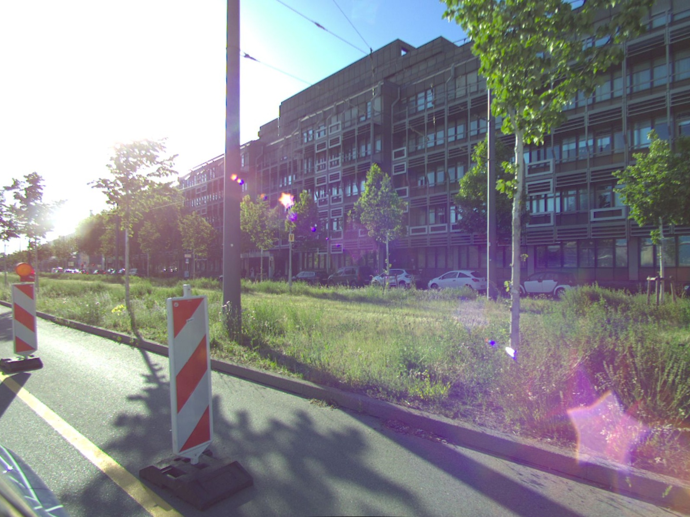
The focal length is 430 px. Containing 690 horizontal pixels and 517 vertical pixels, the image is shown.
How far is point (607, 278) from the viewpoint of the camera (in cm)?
3083

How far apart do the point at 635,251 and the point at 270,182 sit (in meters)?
49.2

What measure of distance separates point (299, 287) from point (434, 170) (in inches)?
976

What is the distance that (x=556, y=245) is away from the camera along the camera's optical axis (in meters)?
39.1

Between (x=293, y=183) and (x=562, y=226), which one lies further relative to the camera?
(x=293, y=183)

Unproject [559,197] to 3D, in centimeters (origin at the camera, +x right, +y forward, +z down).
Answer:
(1707, 3348, -470)

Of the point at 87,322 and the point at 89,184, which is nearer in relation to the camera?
the point at 87,322

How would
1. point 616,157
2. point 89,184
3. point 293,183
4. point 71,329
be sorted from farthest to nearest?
point 293,183 → point 616,157 → point 89,184 → point 71,329

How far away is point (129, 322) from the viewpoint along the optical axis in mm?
10095

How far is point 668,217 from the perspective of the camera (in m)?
13.0

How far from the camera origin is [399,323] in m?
9.81

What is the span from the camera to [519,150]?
479cm

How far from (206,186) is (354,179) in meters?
38.5

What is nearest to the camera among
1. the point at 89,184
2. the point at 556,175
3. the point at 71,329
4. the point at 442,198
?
the point at 71,329

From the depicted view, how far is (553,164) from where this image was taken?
32877mm

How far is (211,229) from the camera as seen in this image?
61247 millimetres

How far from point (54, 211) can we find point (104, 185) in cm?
1083

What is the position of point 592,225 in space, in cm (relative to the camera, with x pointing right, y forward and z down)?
(1803, 3067, -231)

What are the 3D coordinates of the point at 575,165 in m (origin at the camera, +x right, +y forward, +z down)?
(17.84, 32.57, -7.01)

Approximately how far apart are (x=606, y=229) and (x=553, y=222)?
3.62 meters

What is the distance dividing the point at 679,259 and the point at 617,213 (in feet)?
15.8

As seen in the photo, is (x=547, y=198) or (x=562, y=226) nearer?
(x=562, y=226)

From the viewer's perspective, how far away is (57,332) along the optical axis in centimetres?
1014
